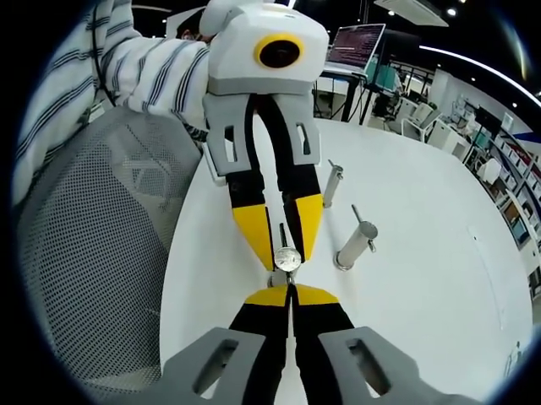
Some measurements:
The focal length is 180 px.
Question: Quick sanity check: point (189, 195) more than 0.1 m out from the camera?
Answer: Yes.

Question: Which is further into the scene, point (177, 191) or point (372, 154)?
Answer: Point (372, 154).

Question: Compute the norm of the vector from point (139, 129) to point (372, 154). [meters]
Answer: 0.465 m.

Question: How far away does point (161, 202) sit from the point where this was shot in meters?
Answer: 0.211 m.

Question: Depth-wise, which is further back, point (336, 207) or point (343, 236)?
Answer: Point (336, 207).

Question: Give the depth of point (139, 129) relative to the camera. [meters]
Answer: 0.171 m.

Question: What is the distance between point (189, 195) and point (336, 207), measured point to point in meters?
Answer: 0.214 m.

